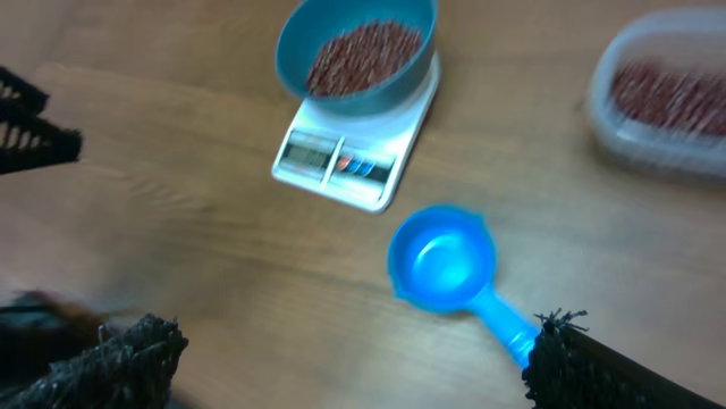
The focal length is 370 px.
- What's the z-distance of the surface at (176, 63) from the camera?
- 61 centimeters
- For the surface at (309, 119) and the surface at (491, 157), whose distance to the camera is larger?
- the surface at (309, 119)
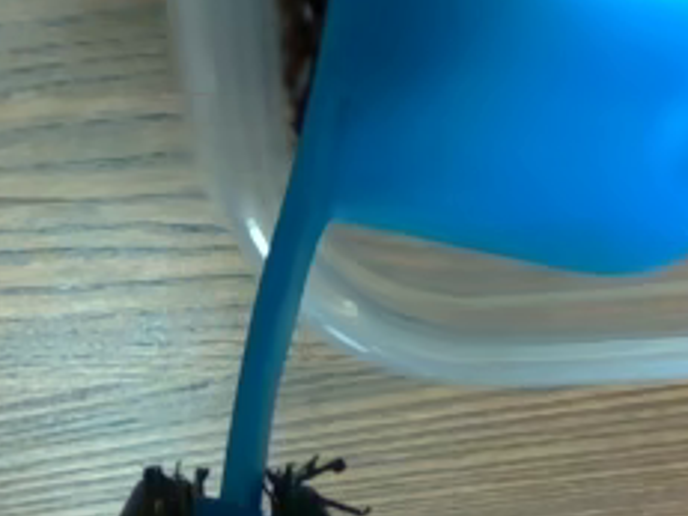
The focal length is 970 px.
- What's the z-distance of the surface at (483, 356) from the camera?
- 23 centimeters
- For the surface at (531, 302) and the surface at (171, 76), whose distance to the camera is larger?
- the surface at (531, 302)
